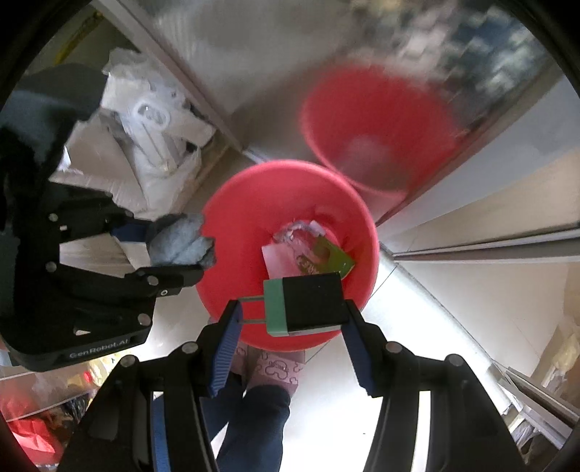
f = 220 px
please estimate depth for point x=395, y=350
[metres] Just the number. 0.067
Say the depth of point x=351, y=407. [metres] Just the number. 0.437
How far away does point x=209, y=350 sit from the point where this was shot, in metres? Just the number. 0.076
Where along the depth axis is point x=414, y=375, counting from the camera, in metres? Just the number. 0.055
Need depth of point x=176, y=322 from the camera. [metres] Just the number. 0.481
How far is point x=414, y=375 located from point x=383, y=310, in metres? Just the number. 0.432
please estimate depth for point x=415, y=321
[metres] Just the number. 0.435
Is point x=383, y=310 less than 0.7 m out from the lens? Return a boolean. True
